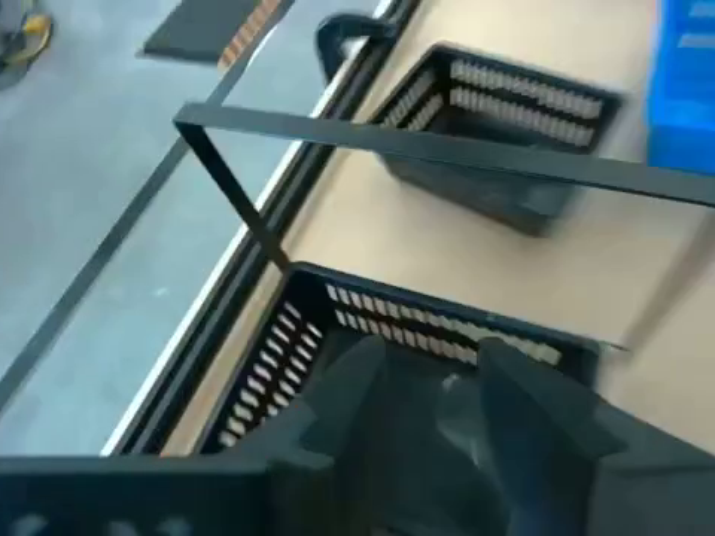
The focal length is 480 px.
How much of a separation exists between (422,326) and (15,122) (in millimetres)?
2421

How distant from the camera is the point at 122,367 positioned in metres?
1.387

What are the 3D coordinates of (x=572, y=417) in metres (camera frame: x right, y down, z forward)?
(0.030, 0.021, 0.066)

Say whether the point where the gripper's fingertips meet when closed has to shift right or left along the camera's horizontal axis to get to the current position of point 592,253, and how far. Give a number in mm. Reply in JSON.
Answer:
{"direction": "right", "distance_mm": 142}

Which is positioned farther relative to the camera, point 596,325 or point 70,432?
point 70,432

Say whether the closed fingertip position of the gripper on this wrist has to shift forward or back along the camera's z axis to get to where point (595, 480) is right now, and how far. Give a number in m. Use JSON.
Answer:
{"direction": "back", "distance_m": 0.052}

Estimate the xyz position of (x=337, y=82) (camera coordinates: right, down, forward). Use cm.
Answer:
(-1.8, -17.0, 44.4)

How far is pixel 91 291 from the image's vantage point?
5.089 ft

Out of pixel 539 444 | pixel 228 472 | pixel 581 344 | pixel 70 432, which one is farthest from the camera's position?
pixel 70 432

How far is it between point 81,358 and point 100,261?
0.308 meters

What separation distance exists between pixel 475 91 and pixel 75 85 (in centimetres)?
226.0

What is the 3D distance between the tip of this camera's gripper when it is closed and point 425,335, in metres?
0.169

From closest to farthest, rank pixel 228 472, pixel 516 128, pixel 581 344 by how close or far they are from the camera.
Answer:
pixel 228 472
pixel 581 344
pixel 516 128

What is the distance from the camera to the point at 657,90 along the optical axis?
30.1cm

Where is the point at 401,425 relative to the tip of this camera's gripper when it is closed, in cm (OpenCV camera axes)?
(0.9, 7.4, 17.8)

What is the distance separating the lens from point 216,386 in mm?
336

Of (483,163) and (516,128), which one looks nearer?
(483,163)

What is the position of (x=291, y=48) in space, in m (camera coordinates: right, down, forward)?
(-0.255, -0.855, 1.899)

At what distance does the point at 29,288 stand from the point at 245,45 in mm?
1177

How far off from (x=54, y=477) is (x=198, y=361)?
31.9 centimetres

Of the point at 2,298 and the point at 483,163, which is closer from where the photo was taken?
the point at 483,163

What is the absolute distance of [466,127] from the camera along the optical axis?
39.8cm

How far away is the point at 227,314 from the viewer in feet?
1.162

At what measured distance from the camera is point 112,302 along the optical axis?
59.37 inches

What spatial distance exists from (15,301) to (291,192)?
1.601 metres

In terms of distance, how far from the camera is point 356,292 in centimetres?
25.6

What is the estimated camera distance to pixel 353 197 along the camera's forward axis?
39.0 centimetres
